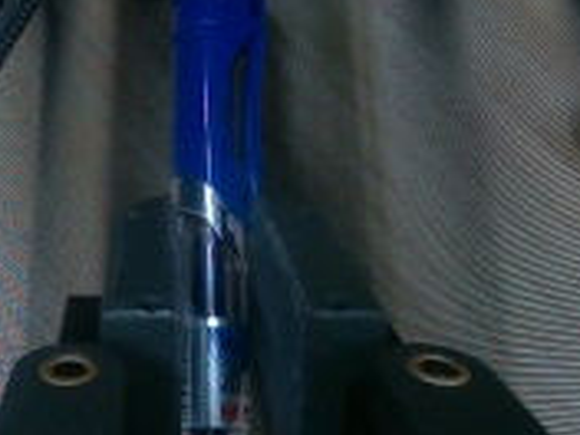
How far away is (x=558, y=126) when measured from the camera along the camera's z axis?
0.527ft

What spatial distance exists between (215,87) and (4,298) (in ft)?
0.21

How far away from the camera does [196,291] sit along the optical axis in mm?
101

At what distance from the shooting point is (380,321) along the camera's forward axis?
0.258ft

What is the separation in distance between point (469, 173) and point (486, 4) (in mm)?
38

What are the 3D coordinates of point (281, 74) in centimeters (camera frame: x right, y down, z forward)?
(-0.2, -3.1, 15.7)

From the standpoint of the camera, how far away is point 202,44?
12.0 cm

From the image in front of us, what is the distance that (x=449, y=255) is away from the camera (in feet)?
0.50

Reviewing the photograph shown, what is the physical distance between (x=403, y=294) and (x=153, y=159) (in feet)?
0.19

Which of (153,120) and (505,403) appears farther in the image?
(153,120)

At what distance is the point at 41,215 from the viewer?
0.14 metres

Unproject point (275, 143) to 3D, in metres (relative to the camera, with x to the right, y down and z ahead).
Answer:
(-0.004, -0.016, 0.153)

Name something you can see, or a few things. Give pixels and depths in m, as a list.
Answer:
- pouch (495, 192): 0.156 m
- blue pen (212, 130): 0.114 m

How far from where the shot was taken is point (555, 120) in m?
0.16

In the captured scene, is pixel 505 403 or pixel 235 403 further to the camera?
pixel 235 403

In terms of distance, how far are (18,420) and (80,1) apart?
4.61 inches

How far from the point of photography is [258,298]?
0.312 ft

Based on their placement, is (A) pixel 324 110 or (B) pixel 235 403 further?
(A) pixel 324 110
